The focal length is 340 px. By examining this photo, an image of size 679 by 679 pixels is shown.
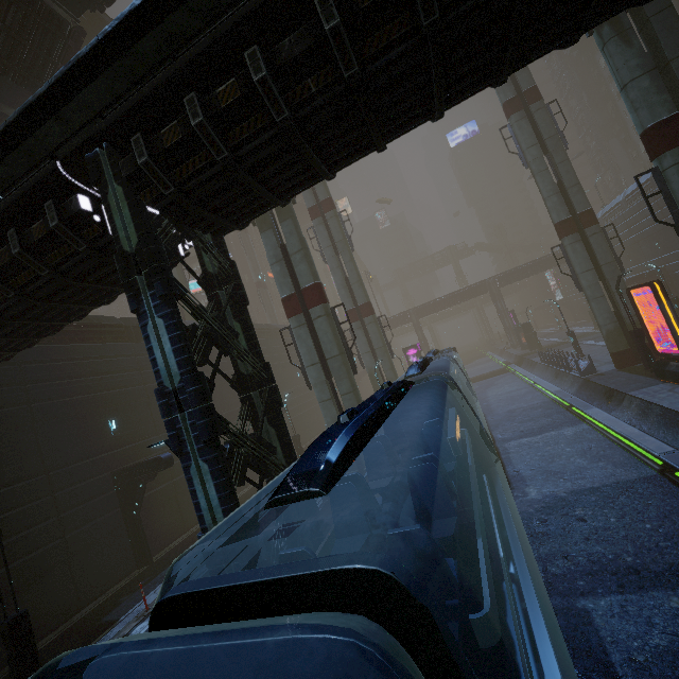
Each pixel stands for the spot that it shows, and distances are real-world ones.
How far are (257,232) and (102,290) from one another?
2474 inches

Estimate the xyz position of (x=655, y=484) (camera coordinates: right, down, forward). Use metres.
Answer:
(10.28, 4.72, 11.05)

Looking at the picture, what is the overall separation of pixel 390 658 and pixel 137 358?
23.6 meters

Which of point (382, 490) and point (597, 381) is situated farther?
point (597, 381)

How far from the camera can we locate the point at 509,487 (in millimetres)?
14148

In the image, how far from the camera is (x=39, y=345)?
16.5m

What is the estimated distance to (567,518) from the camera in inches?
431

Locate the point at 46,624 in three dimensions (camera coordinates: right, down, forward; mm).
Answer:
(-11543, 11209, 13359)

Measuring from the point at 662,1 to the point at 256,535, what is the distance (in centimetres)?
2080

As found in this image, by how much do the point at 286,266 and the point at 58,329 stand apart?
923 centimetres

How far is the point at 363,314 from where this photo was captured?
1037 inches

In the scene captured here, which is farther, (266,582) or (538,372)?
(538,372)

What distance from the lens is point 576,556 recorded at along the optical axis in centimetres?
923

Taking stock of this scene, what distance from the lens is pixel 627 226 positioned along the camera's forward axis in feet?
124

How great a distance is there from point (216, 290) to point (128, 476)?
13097 millimetres

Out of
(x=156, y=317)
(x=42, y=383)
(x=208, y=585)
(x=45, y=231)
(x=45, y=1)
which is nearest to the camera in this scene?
(x=208, y=585)

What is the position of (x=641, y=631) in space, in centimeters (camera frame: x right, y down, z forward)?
(600, 581, 675)

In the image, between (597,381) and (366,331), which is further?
(366,331)

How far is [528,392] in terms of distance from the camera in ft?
94.3

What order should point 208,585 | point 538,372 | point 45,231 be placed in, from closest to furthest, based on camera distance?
point 208,585 → point 45,231 → point 538,372

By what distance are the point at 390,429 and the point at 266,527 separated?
11.2 m

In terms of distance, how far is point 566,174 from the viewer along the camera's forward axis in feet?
72.0

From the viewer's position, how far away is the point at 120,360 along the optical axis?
2003cm
